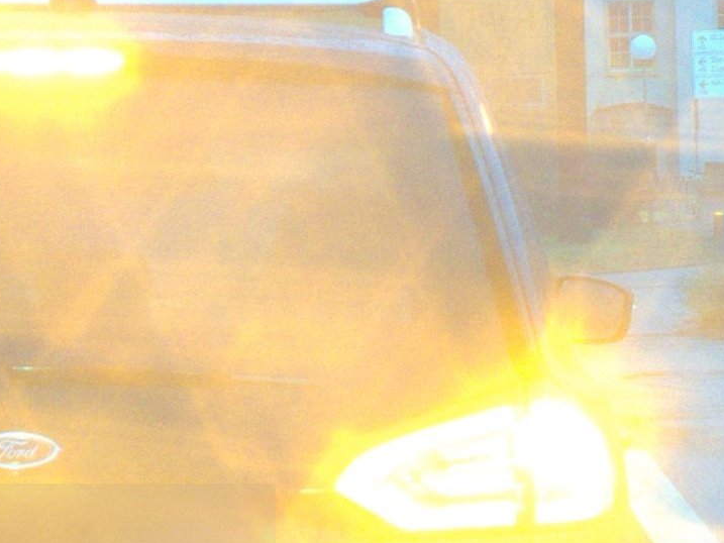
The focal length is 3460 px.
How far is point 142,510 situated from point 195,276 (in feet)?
1.07

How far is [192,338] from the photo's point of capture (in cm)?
478

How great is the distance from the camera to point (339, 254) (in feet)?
15.5

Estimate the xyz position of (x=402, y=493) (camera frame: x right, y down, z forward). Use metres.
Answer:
(0.06, 0.30, 4.77)

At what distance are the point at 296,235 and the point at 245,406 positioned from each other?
0.24 meters

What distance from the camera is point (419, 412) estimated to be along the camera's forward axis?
4.74m

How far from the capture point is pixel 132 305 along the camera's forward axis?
15.5 feet

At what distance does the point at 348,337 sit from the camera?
188 inches

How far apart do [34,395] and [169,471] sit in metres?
0.21

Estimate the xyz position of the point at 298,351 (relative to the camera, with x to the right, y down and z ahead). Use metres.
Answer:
(-0.09, 0.11, 4.78)

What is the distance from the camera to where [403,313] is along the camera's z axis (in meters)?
4.77

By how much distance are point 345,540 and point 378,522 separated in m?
0.05

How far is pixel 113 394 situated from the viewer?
4763mm

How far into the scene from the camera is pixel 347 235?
480 centimetres

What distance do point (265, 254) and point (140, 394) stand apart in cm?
25

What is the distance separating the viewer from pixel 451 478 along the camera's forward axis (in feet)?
15.9

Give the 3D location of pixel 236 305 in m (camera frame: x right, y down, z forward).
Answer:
(-0.17, 0.05, 4.73)

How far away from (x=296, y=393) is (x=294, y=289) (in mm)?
149
